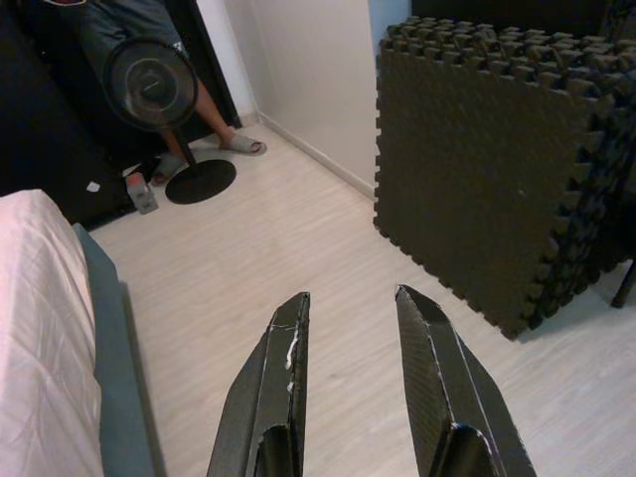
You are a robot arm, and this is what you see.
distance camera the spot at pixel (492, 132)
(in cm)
79.3 cm
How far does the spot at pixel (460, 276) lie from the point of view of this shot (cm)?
104.5 cm
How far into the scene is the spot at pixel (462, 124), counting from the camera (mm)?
851 mm
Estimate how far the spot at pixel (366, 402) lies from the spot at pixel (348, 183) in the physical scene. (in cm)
85.8 cm
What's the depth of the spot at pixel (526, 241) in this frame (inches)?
32.5 in
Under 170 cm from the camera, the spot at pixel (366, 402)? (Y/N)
Y
